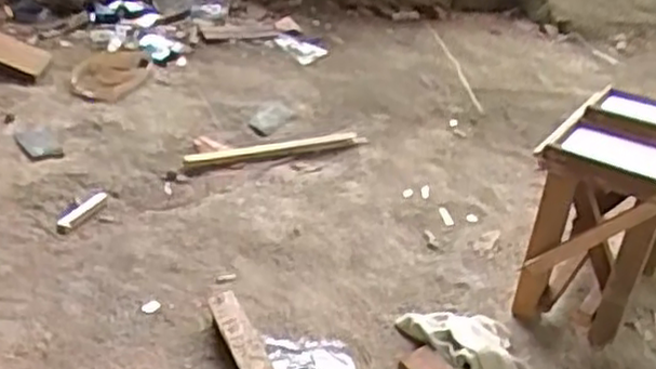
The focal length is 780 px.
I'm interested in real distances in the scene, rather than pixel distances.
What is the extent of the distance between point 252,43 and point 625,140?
1199 mm

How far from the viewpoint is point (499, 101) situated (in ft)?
6.913

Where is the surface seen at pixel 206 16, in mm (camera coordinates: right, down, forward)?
(-338, -468, 2238)

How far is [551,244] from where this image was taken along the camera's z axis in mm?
1201

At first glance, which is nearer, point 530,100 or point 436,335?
point 436,335

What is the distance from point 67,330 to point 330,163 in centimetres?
70.3

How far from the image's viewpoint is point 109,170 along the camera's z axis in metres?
1.586

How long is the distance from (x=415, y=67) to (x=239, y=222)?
3.053 ft

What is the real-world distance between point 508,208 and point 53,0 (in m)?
1.454

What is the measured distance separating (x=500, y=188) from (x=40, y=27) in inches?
49.31

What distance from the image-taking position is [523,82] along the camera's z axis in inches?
88.03

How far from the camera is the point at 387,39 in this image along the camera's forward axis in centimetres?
242.8

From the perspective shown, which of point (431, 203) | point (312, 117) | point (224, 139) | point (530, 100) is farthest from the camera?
point (530, 100)

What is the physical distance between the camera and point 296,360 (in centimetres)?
111.6

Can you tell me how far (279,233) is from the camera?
4.614 feet

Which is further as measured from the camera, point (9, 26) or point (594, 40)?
point (594, 40)

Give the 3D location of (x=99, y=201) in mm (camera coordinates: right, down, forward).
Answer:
(-409, 32, 1428)

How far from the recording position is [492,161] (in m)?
1.770

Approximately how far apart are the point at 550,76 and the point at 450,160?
691 millimetres

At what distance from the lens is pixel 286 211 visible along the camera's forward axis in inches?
57.66

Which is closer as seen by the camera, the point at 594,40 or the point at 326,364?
the point at 326,364

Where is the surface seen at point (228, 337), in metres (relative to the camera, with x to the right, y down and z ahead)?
(-0.141, 0.217, 1.112)

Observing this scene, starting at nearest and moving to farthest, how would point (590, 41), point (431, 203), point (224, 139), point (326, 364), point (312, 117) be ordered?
point (326, 364) → point (431, 203) → point (224, 139) → point (312, 117) → point (590, 41)
